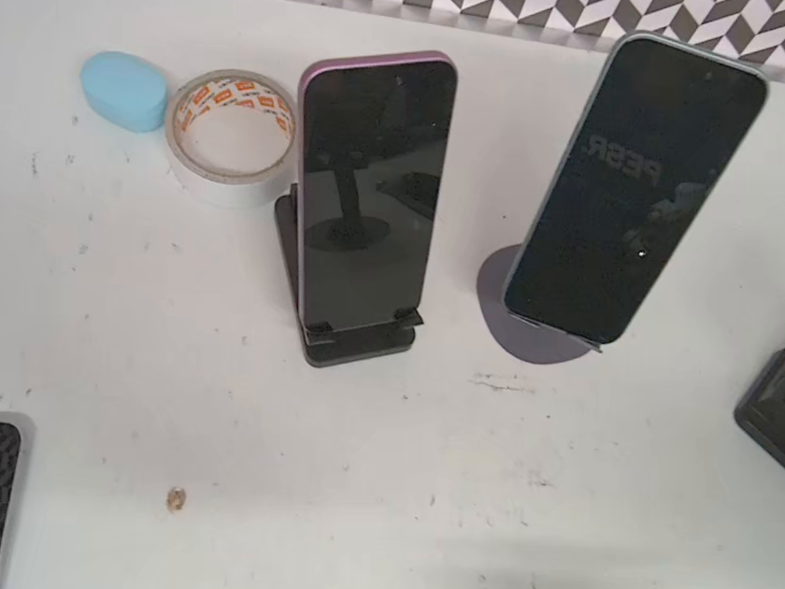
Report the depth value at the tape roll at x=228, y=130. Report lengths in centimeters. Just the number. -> 45.0
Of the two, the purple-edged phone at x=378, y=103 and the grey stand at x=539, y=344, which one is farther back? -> grey stand
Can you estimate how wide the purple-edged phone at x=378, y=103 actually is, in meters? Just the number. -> 0.071
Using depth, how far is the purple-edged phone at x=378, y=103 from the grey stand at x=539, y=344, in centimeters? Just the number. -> 20.4
